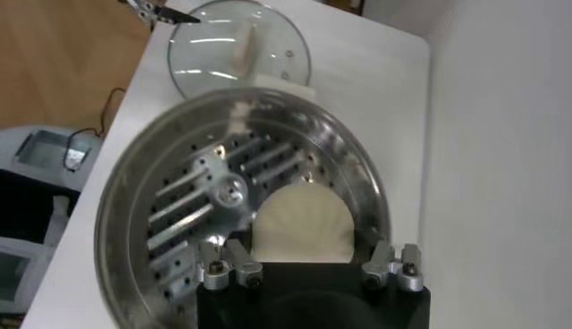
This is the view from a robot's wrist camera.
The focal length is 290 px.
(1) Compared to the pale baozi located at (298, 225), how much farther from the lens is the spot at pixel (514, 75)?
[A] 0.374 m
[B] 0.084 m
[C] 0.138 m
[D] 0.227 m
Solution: D
